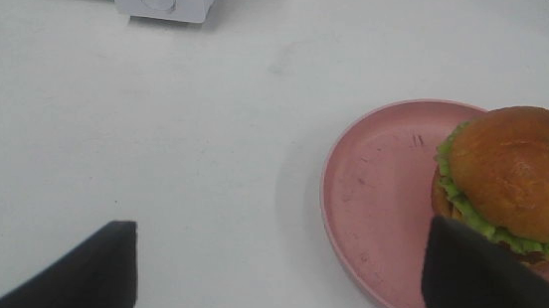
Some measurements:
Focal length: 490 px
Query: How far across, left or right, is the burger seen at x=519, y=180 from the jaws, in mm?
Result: 155 millimetres right
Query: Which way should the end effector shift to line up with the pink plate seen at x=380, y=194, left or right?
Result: right
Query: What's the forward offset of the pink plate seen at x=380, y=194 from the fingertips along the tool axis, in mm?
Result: 260 millimetres
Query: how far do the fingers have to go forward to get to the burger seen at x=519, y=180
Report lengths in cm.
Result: 18.1 centimetres
